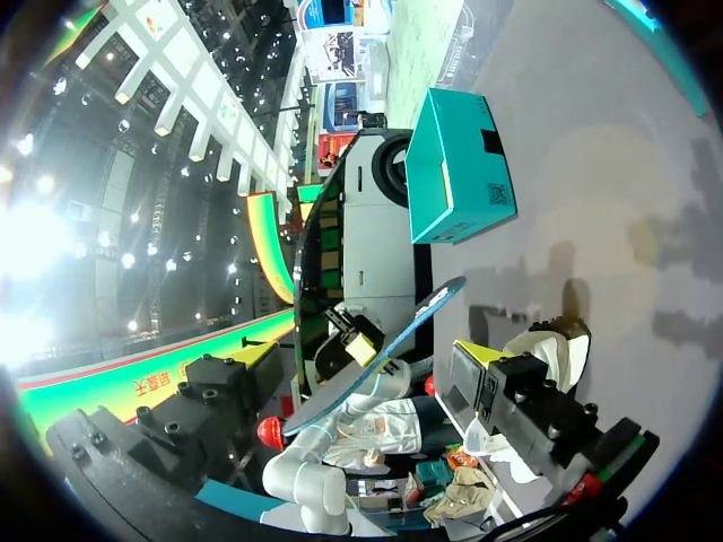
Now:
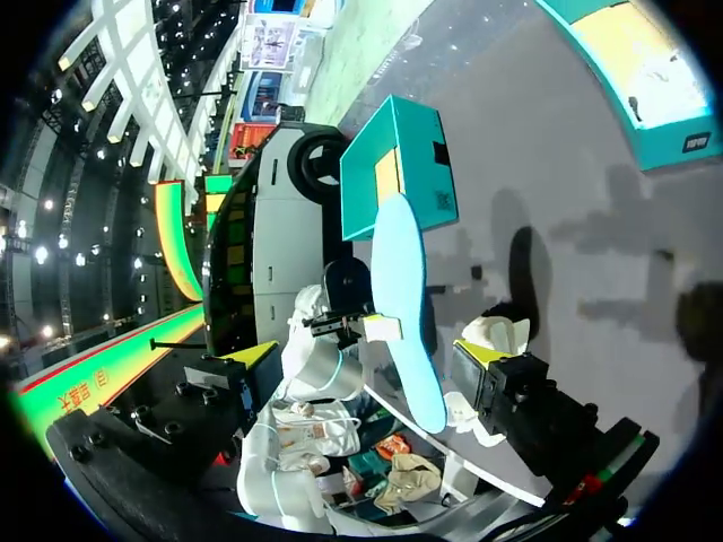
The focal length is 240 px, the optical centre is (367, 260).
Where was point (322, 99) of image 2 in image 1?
[399, 104]
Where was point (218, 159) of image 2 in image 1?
[308, 170]
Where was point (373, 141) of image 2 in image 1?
[430, 138]
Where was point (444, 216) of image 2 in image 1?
[501, 211]
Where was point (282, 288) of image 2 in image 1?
[374, 292]
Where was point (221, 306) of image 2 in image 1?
[313, 309]
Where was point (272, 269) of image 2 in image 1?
[363, 273]
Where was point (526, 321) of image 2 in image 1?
[585, 337]
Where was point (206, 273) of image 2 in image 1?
[297, 278]
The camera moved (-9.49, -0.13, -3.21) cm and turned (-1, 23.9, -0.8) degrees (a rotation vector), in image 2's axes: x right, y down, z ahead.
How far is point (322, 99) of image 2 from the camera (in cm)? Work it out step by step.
Match in image 1: (399, 104)
Lens distortion: too large to triangulate
Depth ≈ 438.4 cm
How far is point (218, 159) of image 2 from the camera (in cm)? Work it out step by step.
Match in image 1: (308, 170)
Lens distortion: too large to triangulate
Depth ≈ 568.9 cm
